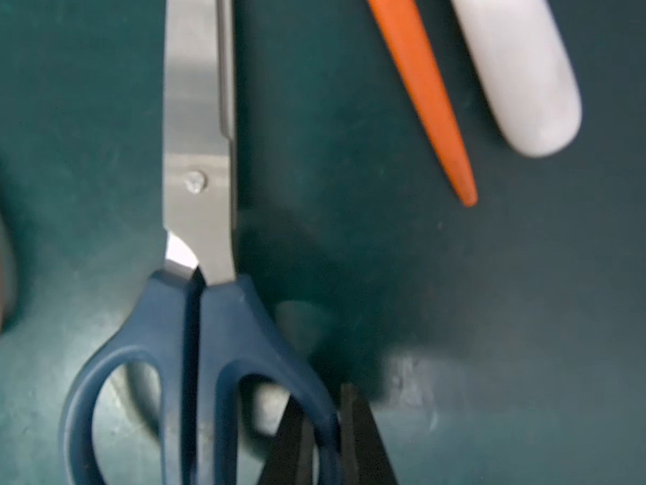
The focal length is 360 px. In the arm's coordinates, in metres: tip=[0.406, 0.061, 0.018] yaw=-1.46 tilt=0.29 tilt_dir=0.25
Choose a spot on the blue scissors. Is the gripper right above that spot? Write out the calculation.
Blue scissors: pixel (200, 229)
Spot straight below the gripper: (323, 421)
Error right in the image ≈ -0.029 m
Error up in the image ≈ 0.048 m
Image right, in the arm's axes = (cos(yaw), sin(yaw)) = (cos(-1.46), sin(-1.46)) = (0.111, -0.994)
Image up, in the arm's axes = (-sin(yaw), cos(yaw)) = (0.994, 0.111)
Move = error right * image right + error up * image up = -0.029 * (0.111, -0.994) + 0.048 * (0.994, 0.111) = (0.044, 0.034) m
Target = tip + move = (0.406, 0.061) + (0.044, 0.034) = (0.450, 0.095) m
Length of the move = sqrt(0.044^2 + 0.034^2) = 0.056 m
Lined up (within 0.02 m)? 0.056 >= 0.02, so no
